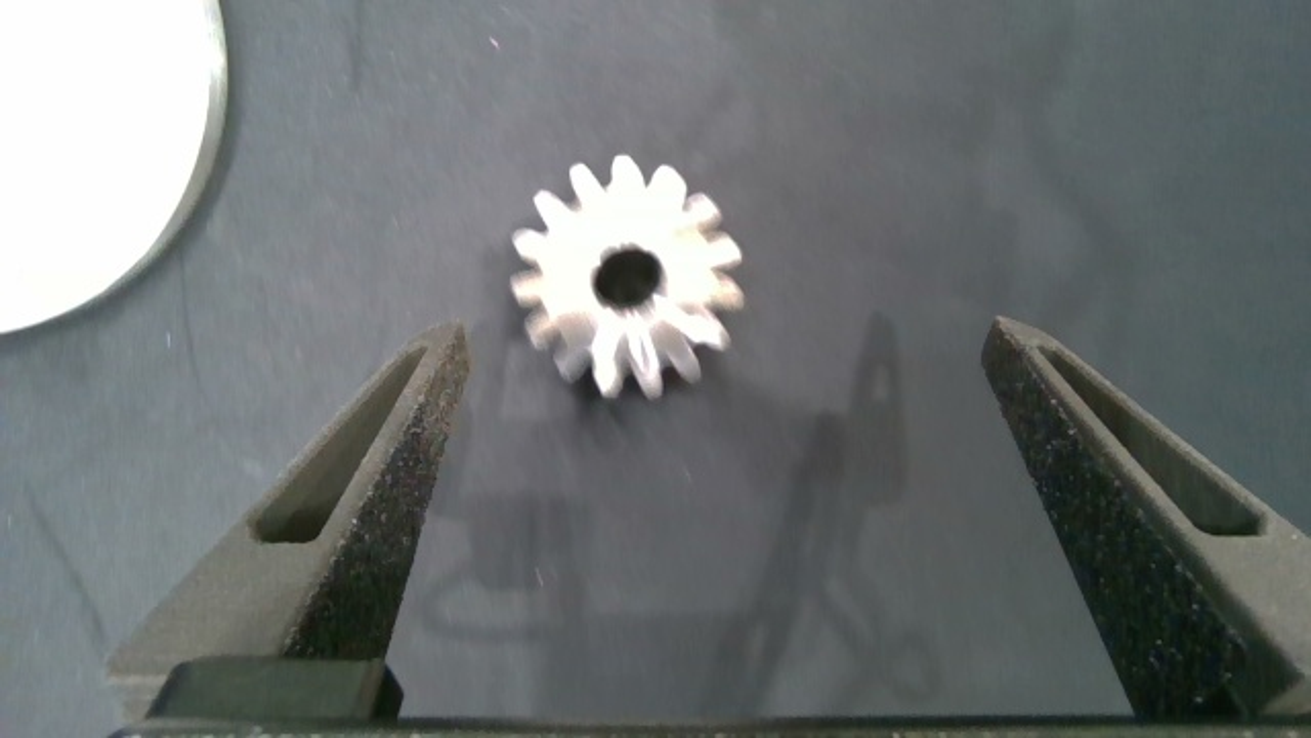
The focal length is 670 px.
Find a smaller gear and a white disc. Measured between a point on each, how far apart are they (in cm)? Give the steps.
Smaller gear: at (625, 288), depth ≈ 15.1 cm
White disc: at (111, 64), depth ≈ 15.3 cm
Gap in the image plane ≈ 13.1 cm
Depth gap = 15.3 - 15.1 = 0.2 cm
Straight-line distance = √(gap in the image plane² + depth gap²) = √(13.1² + 0.2²) = 13.1 cm
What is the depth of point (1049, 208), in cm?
17.8
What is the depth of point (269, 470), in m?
0.176
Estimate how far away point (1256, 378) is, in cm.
19.1
